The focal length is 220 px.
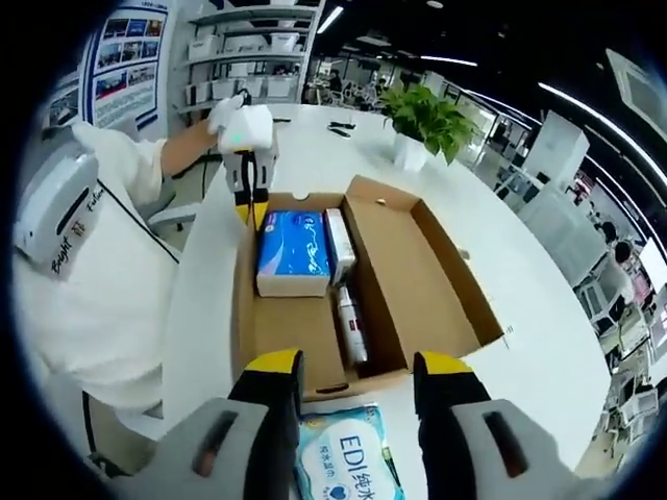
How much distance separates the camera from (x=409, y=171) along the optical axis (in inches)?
30.34

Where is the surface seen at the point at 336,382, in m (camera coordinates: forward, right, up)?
(0.239, -0.020, -0.160)

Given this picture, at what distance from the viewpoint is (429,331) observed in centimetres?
23.7

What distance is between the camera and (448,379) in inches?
3.00

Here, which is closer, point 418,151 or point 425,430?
point 425,430

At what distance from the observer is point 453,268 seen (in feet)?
1.077

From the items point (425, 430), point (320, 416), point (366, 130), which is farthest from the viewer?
point (366, 130)

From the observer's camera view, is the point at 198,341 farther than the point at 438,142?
No

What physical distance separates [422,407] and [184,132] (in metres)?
0.521

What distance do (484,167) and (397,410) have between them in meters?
5.590

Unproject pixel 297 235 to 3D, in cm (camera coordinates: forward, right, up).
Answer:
(32.0, -8.1, 2.7)

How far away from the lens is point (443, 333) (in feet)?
0.805

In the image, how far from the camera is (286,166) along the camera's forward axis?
591 millimetres

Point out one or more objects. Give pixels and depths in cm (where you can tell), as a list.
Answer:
- lid (422, 276): 30.5 cm
- barcode (340, 246): 31.4 cm
- round white table (533, 344)
- potted green plant (422, 120): 60.6 cm

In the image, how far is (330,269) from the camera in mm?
323

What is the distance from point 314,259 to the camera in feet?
0.979

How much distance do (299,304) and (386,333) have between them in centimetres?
13.8

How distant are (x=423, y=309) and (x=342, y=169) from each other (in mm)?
525
